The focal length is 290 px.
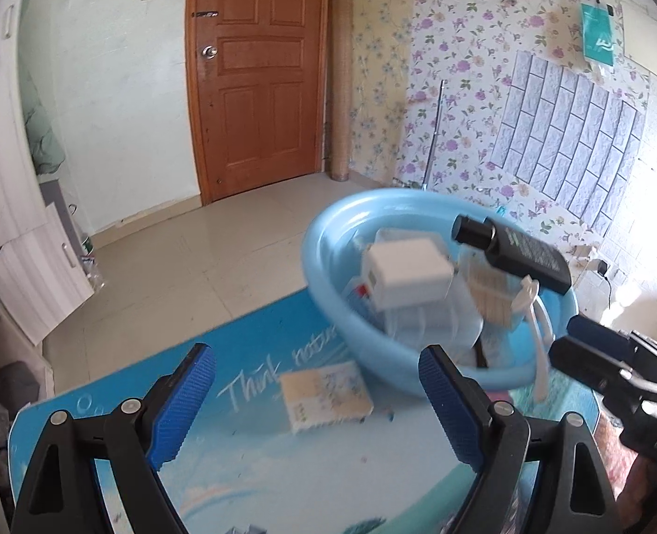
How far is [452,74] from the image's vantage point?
3.496ft

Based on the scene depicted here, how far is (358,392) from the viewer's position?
201mm

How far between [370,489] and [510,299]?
173mm

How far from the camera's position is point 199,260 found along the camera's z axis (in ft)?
3.909

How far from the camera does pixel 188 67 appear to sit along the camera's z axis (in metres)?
1.043

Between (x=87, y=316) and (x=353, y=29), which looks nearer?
(x=87, y=316)

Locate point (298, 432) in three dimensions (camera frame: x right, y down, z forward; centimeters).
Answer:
(-2.2, 12.6, 19.2)

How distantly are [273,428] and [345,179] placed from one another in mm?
1871

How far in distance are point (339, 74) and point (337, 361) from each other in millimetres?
1775

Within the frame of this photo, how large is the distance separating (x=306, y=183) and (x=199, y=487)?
1.843 m

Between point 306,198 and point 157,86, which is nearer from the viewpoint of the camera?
point 157,86

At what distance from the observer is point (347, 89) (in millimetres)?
1543

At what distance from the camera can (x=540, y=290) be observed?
20.7 cm

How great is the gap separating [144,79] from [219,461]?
4.950 ft

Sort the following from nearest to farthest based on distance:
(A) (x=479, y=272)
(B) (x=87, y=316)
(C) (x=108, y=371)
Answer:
(A) (x=479, y=272) → (C) (x=108, y=371) → (B) (x=87, y=316)

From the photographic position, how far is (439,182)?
141.4 centimetres

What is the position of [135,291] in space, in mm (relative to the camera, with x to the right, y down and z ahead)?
(-809, 102, 1010)

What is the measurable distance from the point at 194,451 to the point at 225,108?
1587mm

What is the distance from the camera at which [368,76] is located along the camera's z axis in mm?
1435

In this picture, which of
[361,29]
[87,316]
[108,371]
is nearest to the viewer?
[108,371]

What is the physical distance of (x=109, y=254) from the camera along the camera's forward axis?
1165 millimetres

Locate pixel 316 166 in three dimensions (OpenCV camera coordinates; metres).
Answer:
(-0.082, -0.718, 1.960)

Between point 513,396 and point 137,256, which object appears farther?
point 137,256
